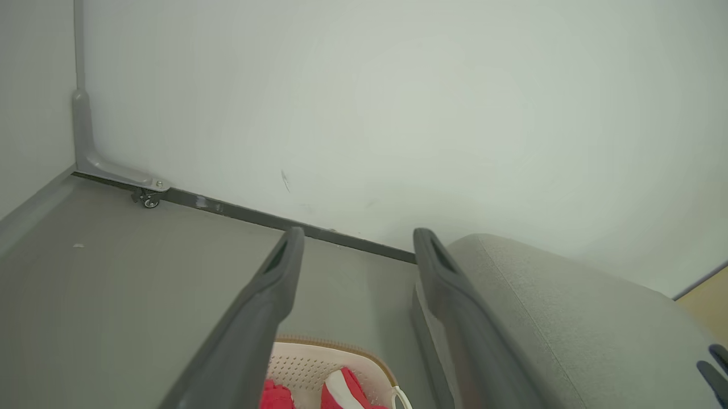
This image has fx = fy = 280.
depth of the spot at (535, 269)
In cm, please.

Roughly 59.8 cm from the viewpoint.

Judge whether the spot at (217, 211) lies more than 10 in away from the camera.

Yes.

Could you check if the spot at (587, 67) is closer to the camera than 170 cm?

Yes.

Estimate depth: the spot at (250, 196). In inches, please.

32.5 in from the camera.

